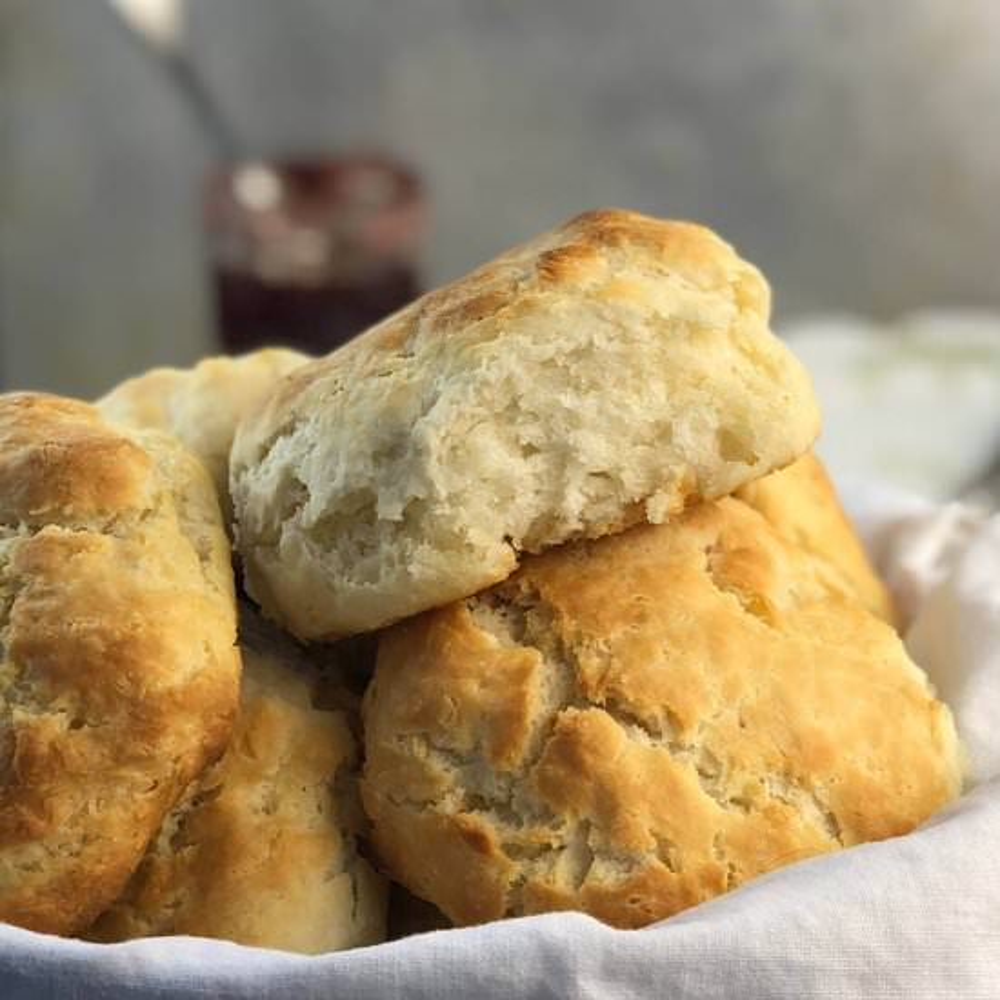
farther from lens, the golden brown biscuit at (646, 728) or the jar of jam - the jar of jam
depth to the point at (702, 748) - 351 millimetres
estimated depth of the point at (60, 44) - 729 millimetres
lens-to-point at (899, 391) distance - 633 millimetres
